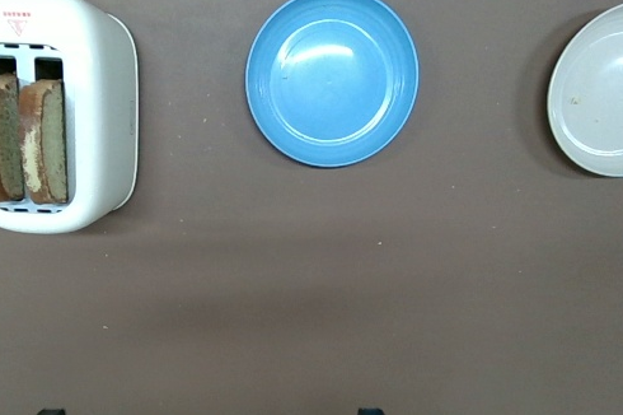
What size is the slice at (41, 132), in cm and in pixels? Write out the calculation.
True size ≈ 10.2 cm
Edges: (39, 80), (45, 202)
Size in the image = √((45 - 39)² + (202 - 80)²) = 122 px
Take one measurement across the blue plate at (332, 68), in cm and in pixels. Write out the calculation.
True size ≈ 19.7 cm
Edges: (247, 77), (417, 77)
Size in the image = 417 - 247 = 170 px
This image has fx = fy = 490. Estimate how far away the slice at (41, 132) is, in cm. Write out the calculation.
Depth = focal length × true size / size in the image = 490 × 10.2 / 122 = 41.0 cm
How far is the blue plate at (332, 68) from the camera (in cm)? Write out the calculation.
Depth = focal length × true size / size in the image = 490 × 19.7 / 170 = 56.8 cm
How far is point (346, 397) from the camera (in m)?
0.690
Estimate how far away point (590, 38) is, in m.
0.564
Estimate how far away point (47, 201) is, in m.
0.430
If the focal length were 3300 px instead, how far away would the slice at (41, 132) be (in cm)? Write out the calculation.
Depth = focal length × true size / size in the image = 3300 × 10.2 / 122 = 275.9 cm
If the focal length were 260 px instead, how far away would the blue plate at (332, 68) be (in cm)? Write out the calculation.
Depth = focal length × true size / size in the image = 260 × 19.7 / 170 = 30.1 cm
